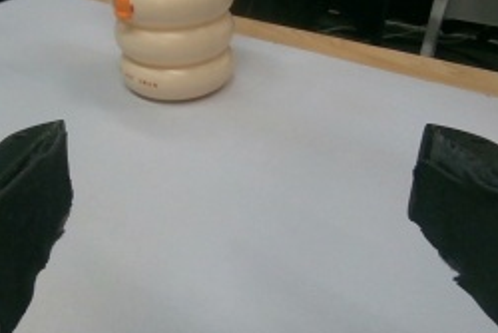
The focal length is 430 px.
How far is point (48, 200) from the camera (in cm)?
8.5
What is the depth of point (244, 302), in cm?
21.1
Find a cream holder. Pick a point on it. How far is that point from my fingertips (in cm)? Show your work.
Where the fingertips would meet: at (230, 156), depth: about 11.2 cm
Cream holder: at (174, 26), depth: about 33.1 cm
Ahead = object depth - fingertip depth = 33.1 - 11.2 = 21.9 cm
Right of the fingertips: about -2.5 cm
Down from the fingertips: about -8.3 cm
Distance = sqrt(ahead^2 + right^2 + down^2) = sqrt(21.9^2 + (-2.5)^2 + (-8.3)^2) = 23.6 cm
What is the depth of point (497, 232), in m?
0.073
